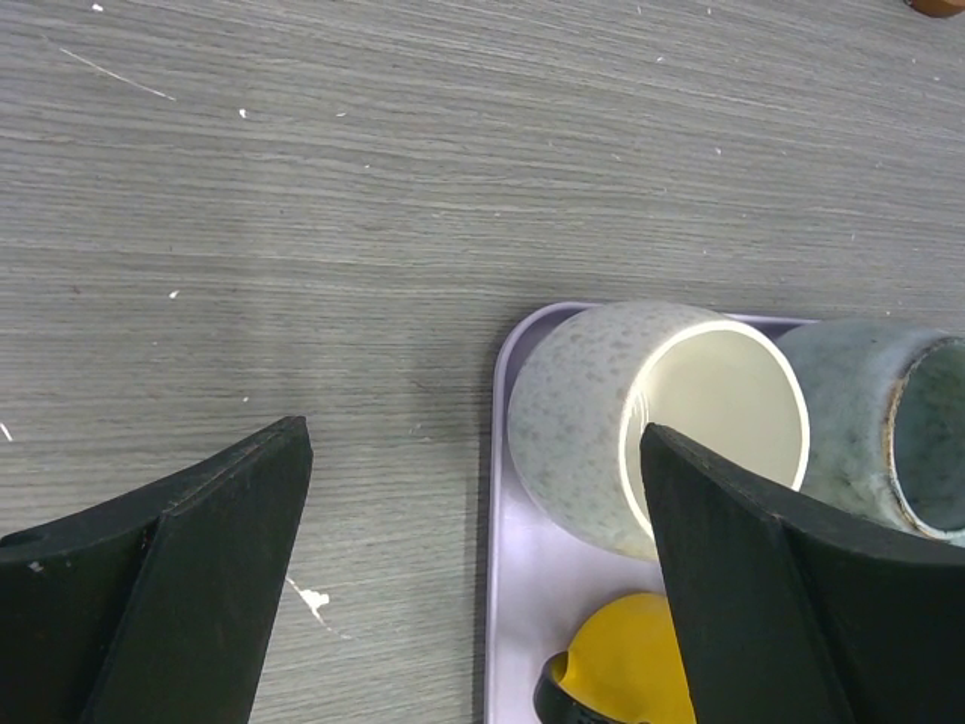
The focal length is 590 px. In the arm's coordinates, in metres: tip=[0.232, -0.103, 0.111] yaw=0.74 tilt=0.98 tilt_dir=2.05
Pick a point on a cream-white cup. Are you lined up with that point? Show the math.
Cream-white cup: pixel (628, 365)
Going straight down, the gripper lands at: (389, 415)
Error right in the image ≈ 0.054 m
Error up in the image ≈ 0.018 m
Image right, in the arm's axes = (cos(yaw), sin(yaw)) = (cos(0.74), sin(0.74)) = (0.738, 0.674)
Image up, in the arm's axes = (-sin(yaw), cos(yaw)) = (-0.674, 0.738)
Move = error right × image right + error up × image up = 0.054 × (0.738, 0.674) + 0.018 × (-0.674, 0.738) = (0.028, 0.050) m
Goal = tip + move = (0.232, -0.103) + (0.028, 0.050) = (0.260, -0.053) m
Length of the move = √(0.028² + 0.050²) = 0.057 m
Lined up (within 0.02 m)? 0.057 ≥ 0.02, so no
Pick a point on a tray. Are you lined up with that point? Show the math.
Tray: pixel (551, 579)
Going straight down, the gripper lands at: (389, 415)
Error right in the image ≈ 0.074 m
Error up in the image ≈ -0.073 m
Image right, in the arm's axes = (cos(yaw), sin(yaw)) = (cos(0.74), sin(0.74)) = (0.738, 0.674)
Image up, in the arm's axes = (-sin(yaw), cos(yaw)) = (-0.674, 0.738)
Move = error right × image right + error up × image up = 0.074 × (0.738, 0.674) + (-0.073) × (-0.674, 0.738) = (0.104, -0.004) m
Goal = tip + move = (0.232, -0.103) + (0.104, -0.004) = (0.336, -0.107) m
Length of the move = √(0.104² + (-0.004)²) = 0.104 m
Lined up (within 0.02 m)? 0.104 ≥ 0.02, so no
